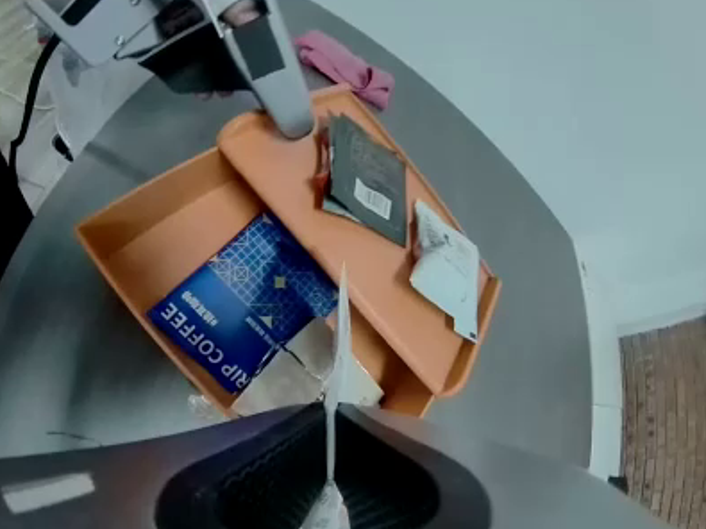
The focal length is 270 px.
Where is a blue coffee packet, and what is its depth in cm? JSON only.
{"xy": [236, 301], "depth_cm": 18.4}
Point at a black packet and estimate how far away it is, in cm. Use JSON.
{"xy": [365, 179], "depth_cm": 18.6}
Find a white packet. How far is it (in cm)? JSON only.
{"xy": [445, 260], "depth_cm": 18.8}
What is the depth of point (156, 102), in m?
0.20
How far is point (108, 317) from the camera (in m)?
0.15
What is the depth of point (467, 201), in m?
0.42
